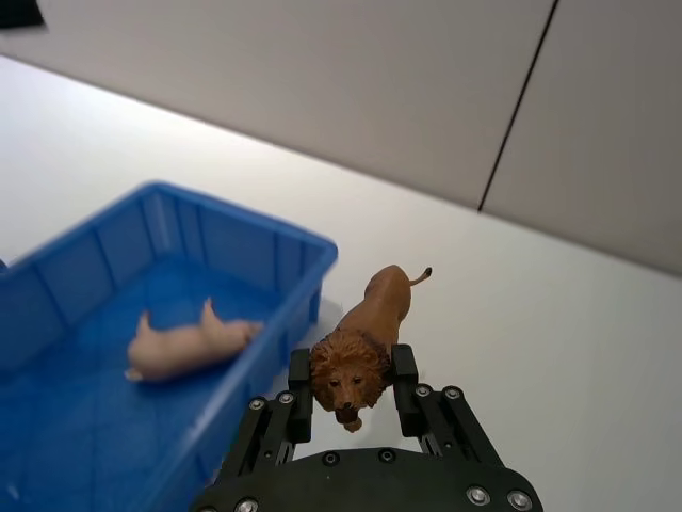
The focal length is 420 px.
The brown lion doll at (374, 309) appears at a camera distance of 0.180 m.
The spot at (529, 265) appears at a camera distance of 0.441 m.
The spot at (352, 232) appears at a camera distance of 0.456 m.
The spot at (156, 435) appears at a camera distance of 0.263 m.
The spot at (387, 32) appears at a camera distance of 0.452 m.
